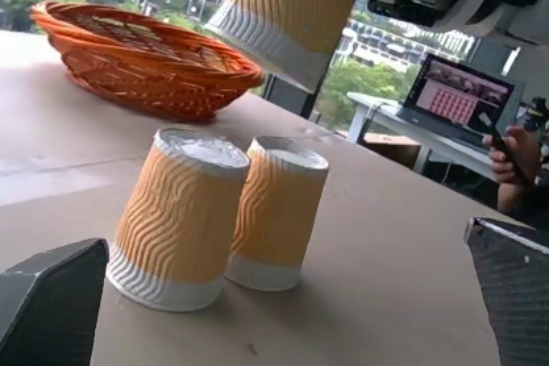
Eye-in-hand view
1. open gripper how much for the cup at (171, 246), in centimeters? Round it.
6 cm.
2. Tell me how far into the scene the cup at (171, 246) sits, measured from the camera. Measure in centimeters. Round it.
27 cm.
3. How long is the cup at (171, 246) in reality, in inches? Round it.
4 in.
